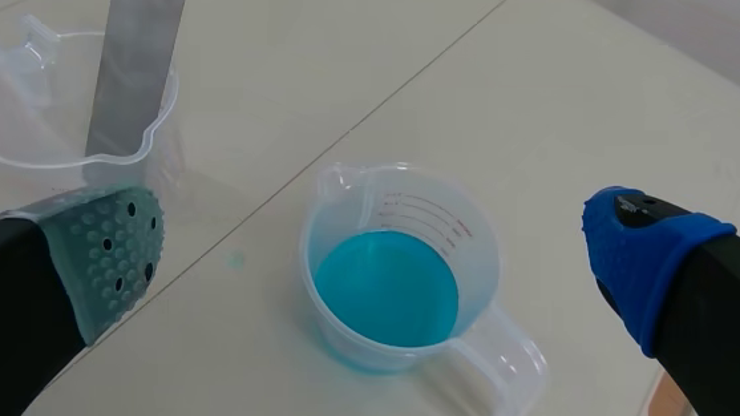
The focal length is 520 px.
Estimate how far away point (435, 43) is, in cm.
42.4
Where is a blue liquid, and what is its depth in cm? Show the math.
Position in the image: (384, 283)
Edge pixels: (325, 259), (455, 315)
Size in the image = sqrt((455 - 325)^2 + (315 - 259)^2) = 142 px
Physical size ≈ 7.6 cm
Depth = focal length * physical size / size in the image = 520 * 7.6 / 142 = 27.8 cm
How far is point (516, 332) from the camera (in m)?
0.225
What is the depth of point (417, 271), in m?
0.286
